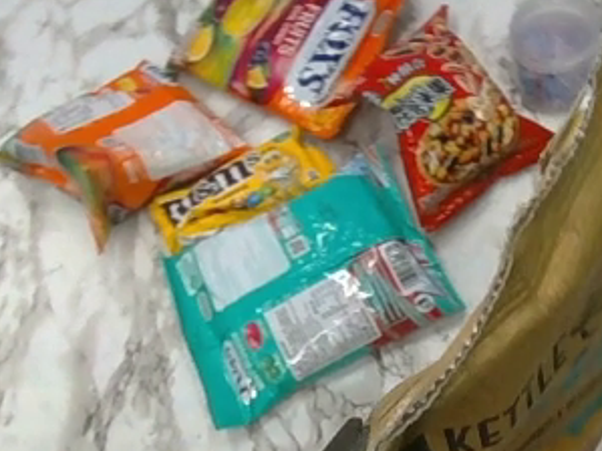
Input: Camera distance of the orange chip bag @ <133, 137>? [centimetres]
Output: 54.5 centimetres
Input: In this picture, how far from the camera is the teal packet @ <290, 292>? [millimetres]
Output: 496 millimetres
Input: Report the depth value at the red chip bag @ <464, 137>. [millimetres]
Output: 504 millimetres
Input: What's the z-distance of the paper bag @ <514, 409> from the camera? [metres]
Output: 0.144 metres
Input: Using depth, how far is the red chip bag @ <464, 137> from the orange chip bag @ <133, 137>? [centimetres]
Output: 23.0 centimetres
